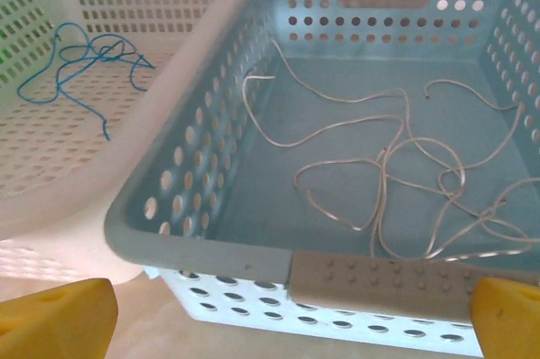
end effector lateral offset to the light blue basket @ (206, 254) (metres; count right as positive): -0.027
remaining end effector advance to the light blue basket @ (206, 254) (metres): 0.017
